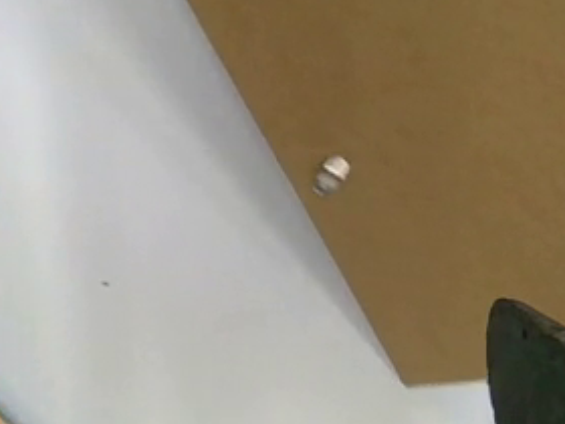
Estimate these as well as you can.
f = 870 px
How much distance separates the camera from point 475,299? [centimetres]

37cm

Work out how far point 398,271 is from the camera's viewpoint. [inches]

15in

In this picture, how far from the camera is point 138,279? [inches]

15in

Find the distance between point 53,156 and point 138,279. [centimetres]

7cm

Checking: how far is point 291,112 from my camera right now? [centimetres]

35cm

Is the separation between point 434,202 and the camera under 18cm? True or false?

false

